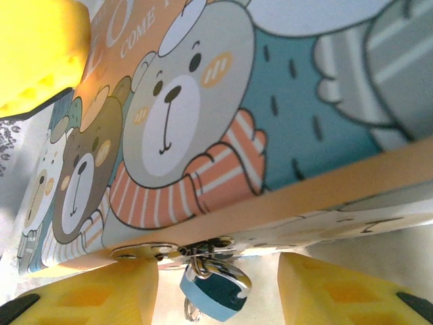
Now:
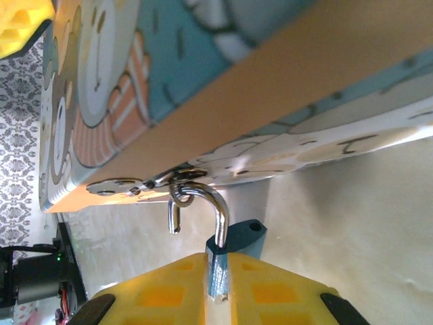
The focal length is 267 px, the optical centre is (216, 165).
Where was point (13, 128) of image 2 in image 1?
out of view
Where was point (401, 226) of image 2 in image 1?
out of view
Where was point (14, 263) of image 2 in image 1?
out of view
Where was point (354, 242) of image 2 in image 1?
out of view
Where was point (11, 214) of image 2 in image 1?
out of view
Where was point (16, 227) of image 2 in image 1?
out of view
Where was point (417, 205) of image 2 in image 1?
out of view
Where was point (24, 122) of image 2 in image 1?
out of view
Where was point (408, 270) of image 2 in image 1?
out of view
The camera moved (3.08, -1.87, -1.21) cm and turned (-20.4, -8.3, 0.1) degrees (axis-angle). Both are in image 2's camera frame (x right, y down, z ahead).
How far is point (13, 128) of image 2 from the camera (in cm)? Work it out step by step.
Same point in image 1: out of view, so can't triangulate
Estimated depth ≈ 57.0 cm
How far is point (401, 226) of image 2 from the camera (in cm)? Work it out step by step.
Same point in image 1: out of view, so can't triangulate
Estimated depth ≈ 7.3 cm
